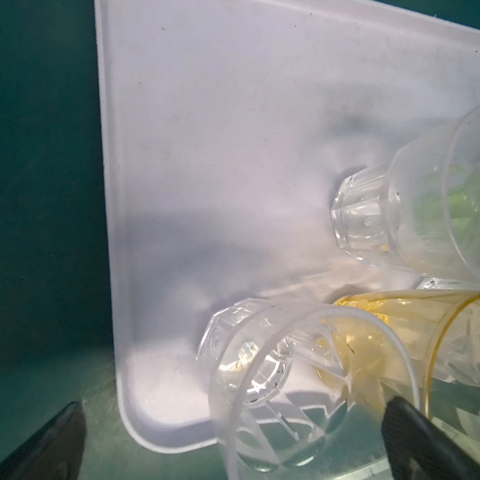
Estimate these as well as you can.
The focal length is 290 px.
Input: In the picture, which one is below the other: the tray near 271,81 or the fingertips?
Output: the fingertips
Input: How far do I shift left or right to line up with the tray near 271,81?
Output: 0.028 metres to the right
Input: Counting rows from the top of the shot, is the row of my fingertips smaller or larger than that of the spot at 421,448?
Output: smaller
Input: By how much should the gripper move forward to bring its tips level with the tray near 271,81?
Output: 0.161 metres
